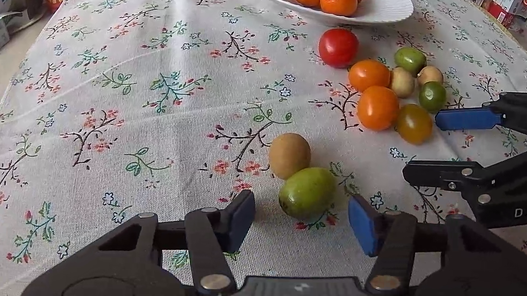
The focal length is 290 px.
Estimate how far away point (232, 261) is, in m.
0.137
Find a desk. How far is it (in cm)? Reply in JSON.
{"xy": [115, 83], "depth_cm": 20.1}
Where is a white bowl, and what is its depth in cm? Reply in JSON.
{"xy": [387, 0], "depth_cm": 32.5}
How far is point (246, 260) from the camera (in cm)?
13.9
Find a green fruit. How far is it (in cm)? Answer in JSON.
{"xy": [307, 192], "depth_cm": 14.8}
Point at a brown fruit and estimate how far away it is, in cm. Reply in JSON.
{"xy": [289, 156], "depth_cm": 16.5}
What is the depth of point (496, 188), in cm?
12.9
